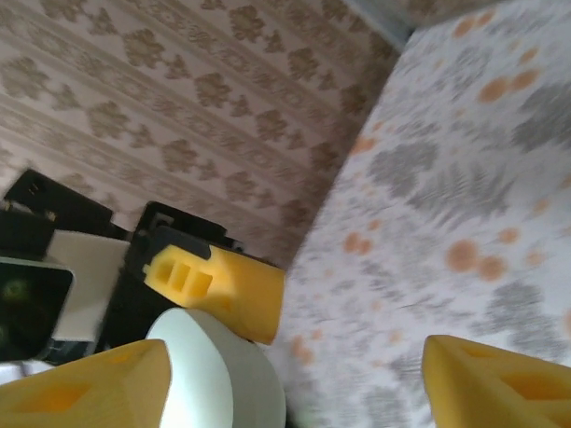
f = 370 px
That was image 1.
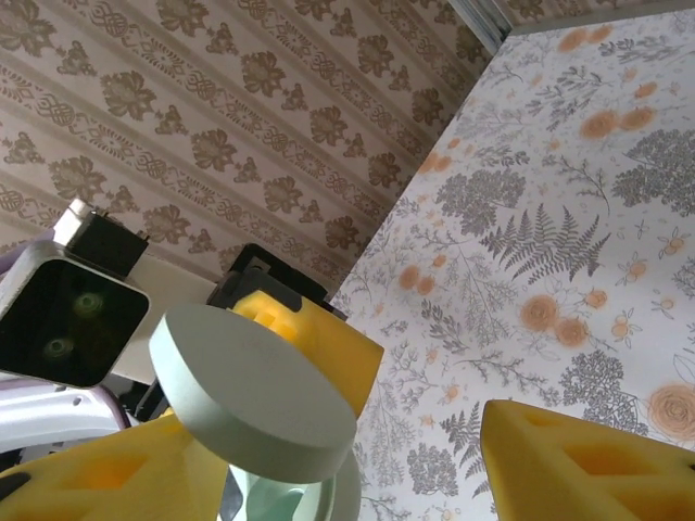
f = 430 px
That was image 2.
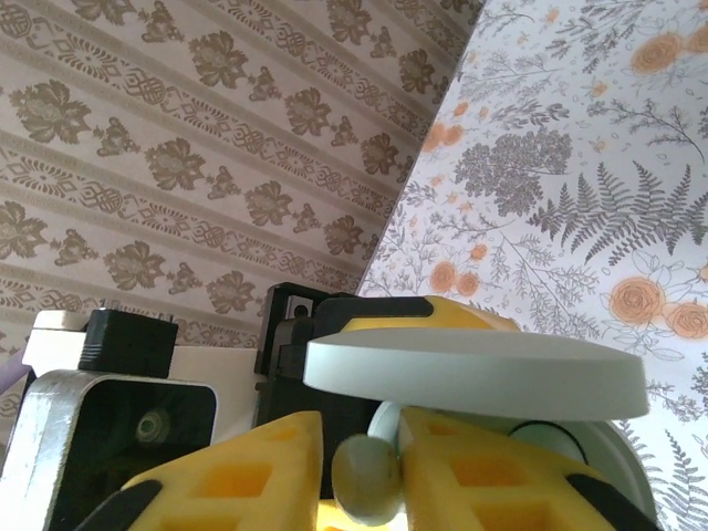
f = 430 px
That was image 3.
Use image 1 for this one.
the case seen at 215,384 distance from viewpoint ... 9.9cm
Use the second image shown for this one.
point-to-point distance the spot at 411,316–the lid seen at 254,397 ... 52.0cm
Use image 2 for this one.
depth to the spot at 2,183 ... 57.5cm
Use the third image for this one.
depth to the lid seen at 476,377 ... 5.8cm
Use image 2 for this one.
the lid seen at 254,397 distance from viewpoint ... 7.8cm
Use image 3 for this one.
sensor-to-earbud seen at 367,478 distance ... 8.4cm
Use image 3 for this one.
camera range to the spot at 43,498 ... 8.7cm
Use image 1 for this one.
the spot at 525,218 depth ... 37.7cm
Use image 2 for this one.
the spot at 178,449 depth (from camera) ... 7.0cm
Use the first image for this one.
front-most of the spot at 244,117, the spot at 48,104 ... The spot at 48,104
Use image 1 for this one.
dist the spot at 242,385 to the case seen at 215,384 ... 0.8cm
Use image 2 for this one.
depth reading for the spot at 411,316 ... 58.6cm
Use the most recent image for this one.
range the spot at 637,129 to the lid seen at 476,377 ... 44.0cm
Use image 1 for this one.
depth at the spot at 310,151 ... 79.5cm
